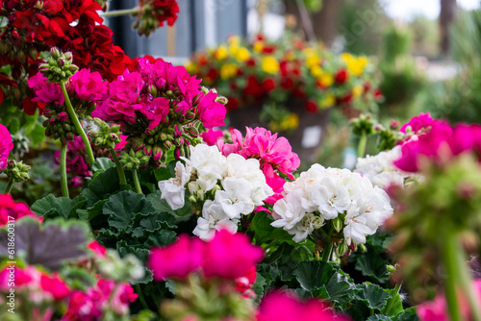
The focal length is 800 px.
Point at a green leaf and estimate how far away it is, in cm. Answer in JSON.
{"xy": [325, 281], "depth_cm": 74.7}
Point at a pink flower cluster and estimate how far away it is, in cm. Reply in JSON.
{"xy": [159, 96], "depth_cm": 77.1}
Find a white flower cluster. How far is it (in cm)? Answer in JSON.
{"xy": [331, 204], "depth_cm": 72.8}
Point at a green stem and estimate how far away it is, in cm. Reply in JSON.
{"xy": [78, 125], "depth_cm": 78.8}
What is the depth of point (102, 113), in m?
0.772
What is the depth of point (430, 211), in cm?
47.9
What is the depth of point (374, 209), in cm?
75.0
